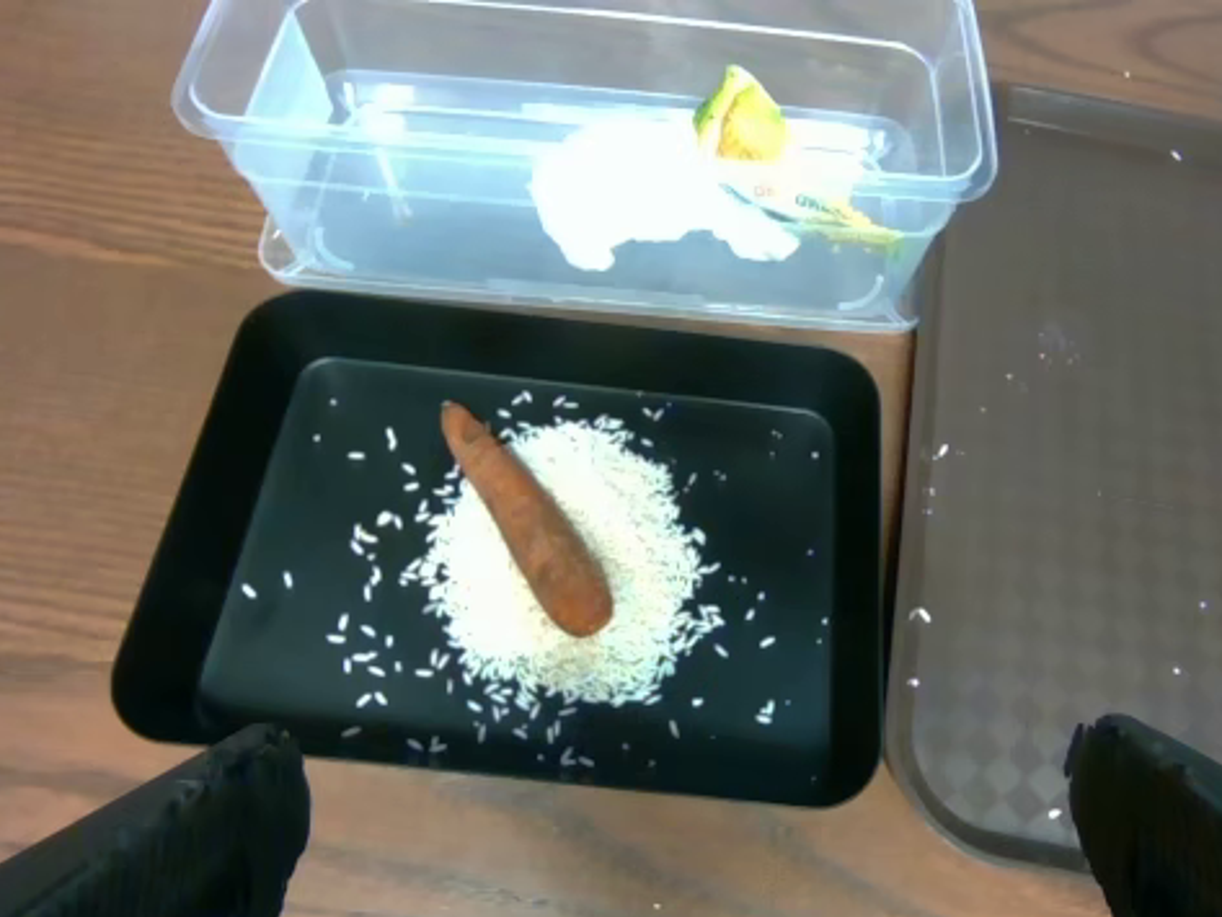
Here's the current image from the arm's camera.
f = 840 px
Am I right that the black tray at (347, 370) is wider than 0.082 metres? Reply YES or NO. YES.
